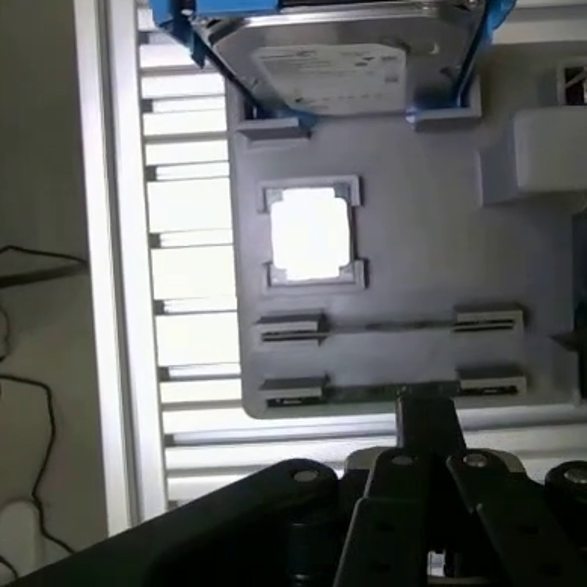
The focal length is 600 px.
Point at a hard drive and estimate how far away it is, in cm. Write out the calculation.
Pixel: (323, 38)
Endpoints: (185, 42), (491, 33)
Size in pixels = √((491 - 185)² + (42 - 33)²) = 306 px
Real size ≈ 10.9 cm
Depth = focal length × real size / size in pixels = 600 × 10.9 / 306 = 21.4 cm
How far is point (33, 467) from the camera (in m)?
1.26
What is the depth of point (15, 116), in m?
1.21
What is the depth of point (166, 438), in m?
0.36
